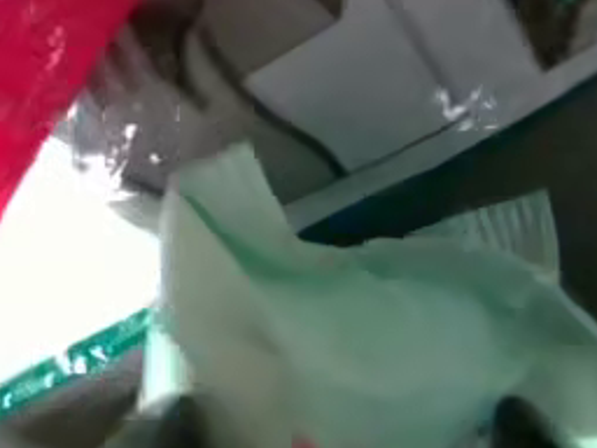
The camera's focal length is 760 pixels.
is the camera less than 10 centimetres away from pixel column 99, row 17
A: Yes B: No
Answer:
A: Yes
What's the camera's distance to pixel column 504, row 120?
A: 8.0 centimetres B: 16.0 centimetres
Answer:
A: 8.0 centimetres
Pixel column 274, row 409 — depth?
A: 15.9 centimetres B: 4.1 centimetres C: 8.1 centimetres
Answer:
C: 8.1 centimetres
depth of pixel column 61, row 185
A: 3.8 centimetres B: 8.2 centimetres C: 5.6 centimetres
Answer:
B: 8.2 centimetres
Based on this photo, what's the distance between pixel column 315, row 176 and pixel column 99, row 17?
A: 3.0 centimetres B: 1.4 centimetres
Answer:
A: 3.0 centimetres
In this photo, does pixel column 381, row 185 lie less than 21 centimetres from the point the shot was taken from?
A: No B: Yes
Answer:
B: Yes
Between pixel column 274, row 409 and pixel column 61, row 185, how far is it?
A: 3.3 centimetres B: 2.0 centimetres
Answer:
A: 3.3 centimetres
